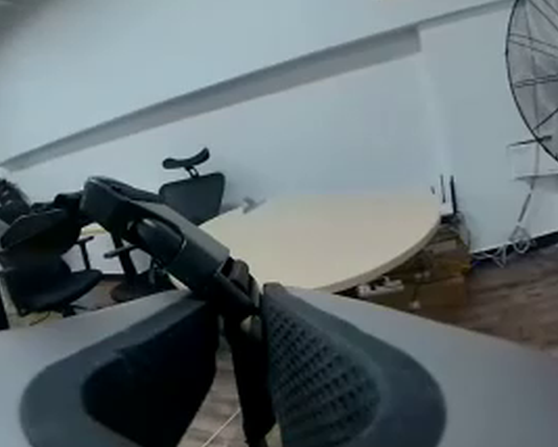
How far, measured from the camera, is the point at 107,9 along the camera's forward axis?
6.092 feet

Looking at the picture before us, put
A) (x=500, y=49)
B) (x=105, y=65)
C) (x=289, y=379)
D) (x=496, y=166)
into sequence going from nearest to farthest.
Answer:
(x=289, y=379), (x=500, y=49), (x=496, y=166), (x=105, y=65)

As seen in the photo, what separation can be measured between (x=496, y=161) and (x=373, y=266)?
149.8 cm

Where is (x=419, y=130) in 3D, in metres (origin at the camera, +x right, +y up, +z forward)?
(0.860, 0.524, 1.814)

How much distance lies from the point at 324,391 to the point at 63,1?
323.9 centimetres

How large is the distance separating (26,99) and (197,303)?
3.528 metres

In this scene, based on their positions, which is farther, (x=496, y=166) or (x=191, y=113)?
(x=191, y=113)

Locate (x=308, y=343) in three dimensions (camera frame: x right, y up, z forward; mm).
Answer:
(9, -34, 93)

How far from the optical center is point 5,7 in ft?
6.711

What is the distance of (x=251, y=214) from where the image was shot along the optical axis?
1.507m

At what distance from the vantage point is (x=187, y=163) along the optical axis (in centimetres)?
207.6

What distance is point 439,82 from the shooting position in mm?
1655

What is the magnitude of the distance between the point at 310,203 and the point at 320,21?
3.614 feet

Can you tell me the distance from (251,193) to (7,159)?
2836mm

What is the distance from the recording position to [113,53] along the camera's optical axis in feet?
6.510

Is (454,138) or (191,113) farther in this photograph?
(191,113)

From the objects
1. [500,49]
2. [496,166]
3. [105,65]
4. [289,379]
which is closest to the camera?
[289,379]

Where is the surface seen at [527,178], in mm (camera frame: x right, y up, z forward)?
(1517, 186, 1719)

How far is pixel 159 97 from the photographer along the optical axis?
202.8cm

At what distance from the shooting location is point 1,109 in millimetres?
2520

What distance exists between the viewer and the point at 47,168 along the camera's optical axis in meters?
2.624

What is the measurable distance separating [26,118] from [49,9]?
112.2cm
